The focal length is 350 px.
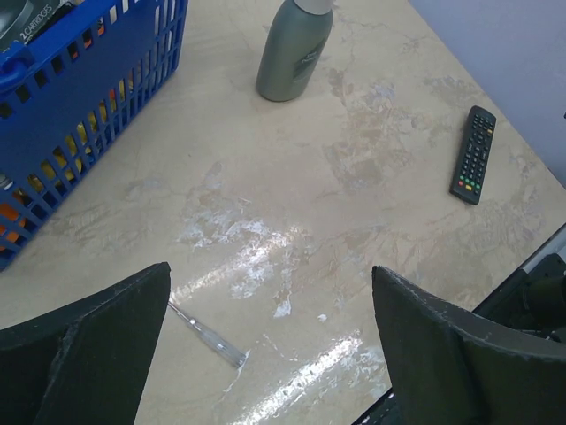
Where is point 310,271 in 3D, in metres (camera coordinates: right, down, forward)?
(0.027, 0.067, 0.416)

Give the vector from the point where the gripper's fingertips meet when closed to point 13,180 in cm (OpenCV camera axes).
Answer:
(-20.4, -5.1, 11.4)

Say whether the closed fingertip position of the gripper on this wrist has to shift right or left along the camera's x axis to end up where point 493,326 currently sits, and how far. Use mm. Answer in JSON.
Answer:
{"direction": "right", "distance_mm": 59}

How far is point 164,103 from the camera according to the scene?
1.465ft

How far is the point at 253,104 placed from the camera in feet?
1.59

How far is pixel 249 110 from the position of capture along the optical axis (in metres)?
0.48

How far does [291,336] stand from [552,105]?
1.993 ft

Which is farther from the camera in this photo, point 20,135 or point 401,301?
point 20,135

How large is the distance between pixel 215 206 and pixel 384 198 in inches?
9.24

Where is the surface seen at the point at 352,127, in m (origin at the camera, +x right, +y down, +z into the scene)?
(0.096, -0.133, 0.520)

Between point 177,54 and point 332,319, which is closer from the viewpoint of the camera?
point 332,319

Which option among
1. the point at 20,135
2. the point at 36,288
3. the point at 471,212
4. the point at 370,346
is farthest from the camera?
the point at 471,212

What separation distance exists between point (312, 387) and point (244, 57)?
1.492 feet

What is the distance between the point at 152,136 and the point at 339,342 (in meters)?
0.33

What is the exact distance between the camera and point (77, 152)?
0.34m

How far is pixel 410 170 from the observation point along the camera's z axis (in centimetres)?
52.1

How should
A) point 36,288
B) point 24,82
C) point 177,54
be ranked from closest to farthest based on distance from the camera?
point 24,82 < point 36,288 < point 177,54

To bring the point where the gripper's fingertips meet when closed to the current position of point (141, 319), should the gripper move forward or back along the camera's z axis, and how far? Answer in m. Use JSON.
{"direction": "back", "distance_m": 0.031}

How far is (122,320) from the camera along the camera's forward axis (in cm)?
10.4

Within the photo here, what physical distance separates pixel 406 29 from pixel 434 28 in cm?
9.8

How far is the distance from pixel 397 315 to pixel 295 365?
0.945 ft

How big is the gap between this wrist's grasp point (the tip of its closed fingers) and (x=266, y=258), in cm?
26.1

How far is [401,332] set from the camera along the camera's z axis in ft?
0.36

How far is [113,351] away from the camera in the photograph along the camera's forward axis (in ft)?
0.33

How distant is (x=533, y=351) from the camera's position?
0.203ft

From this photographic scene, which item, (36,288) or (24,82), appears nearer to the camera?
(24,82)

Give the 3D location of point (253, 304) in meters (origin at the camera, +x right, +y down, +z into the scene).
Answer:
(-0.039, 0.098, 0.383)
